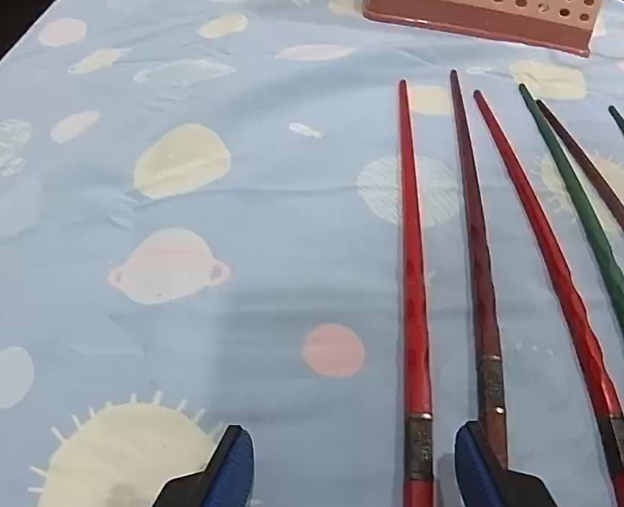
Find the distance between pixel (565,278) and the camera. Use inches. 6.6in
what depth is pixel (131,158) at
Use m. 0.219m
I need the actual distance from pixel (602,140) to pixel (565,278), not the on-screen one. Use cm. 12.7cm
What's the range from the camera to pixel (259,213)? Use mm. 192mm
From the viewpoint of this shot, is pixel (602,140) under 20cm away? no
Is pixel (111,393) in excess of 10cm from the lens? yes
